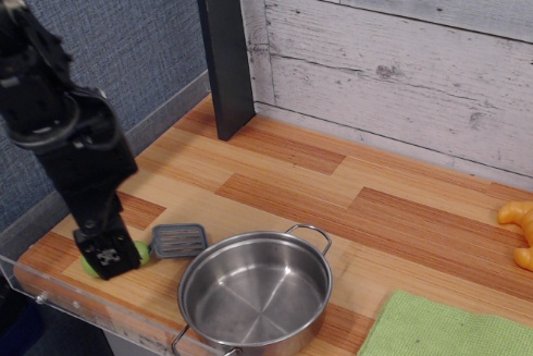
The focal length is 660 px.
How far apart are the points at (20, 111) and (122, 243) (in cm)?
9.4
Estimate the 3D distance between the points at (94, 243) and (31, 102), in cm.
8.7
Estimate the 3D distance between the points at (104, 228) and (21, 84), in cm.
9.1
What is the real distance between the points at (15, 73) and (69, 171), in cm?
6.4
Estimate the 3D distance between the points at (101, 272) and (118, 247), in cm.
2.6
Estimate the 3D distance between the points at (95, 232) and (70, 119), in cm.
6.3
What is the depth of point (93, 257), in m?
0.397
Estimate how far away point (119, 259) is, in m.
0.421
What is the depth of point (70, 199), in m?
0.386
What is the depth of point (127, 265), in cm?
42.8
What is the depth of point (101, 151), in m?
0.378
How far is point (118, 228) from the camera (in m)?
0.389
